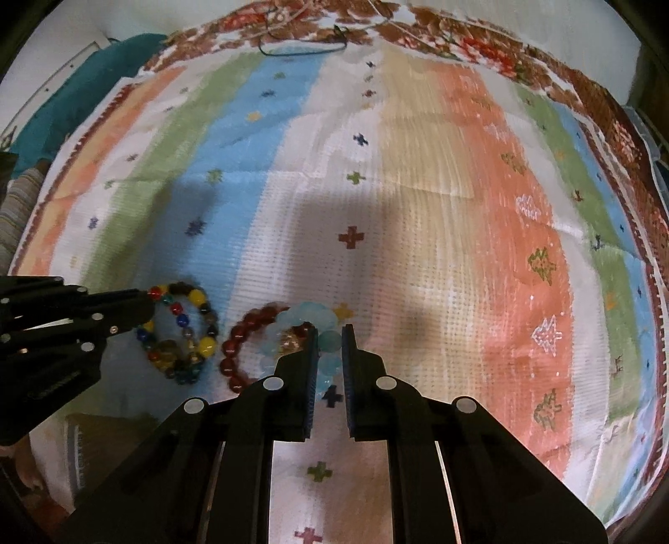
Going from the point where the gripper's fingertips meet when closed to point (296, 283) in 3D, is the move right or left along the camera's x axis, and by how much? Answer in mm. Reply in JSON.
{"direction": "left", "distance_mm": 28}

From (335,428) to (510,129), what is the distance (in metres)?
0.426

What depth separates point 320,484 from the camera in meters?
0.130

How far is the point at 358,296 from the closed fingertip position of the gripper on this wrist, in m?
0.057

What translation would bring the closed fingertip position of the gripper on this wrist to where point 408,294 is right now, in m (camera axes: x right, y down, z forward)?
(0.052, -0.021, 0.050)

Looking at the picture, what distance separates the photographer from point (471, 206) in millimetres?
209

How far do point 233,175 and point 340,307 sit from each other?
168mm

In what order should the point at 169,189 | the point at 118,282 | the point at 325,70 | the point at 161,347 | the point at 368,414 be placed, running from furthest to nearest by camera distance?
1. the point at 325,70
2. the point at 169,189
3. the point at 118,282
4. the point at 161,347
5. the point at 368,414

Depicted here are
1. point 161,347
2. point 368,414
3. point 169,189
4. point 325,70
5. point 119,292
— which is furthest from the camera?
point 325,70

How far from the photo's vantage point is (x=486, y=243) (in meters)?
0.195

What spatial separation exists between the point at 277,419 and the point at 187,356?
5.50 inches

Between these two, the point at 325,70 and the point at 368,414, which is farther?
the point at 325,70

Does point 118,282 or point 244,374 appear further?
point 118,282

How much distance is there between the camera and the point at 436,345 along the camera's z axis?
167 mm

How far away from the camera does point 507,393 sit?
0.149m

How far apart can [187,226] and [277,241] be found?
97 mm

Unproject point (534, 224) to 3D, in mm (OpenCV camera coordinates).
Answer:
(209, -50, 204)

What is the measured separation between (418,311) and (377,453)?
10.4 cm

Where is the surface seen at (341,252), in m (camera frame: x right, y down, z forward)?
(0.006, -0.016, 0.193)

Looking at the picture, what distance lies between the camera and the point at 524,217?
8.13 inches

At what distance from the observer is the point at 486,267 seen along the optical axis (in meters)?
0.187

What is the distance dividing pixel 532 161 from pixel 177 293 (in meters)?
0.435

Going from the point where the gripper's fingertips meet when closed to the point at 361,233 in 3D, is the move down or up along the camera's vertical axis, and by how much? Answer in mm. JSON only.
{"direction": "up", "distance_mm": 67}

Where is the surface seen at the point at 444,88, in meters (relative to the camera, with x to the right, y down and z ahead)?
(0.176, -0.295, 0.304)

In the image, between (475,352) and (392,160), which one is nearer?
(475,352)

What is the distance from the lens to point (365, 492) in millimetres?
125

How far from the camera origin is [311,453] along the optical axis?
0.462 feet
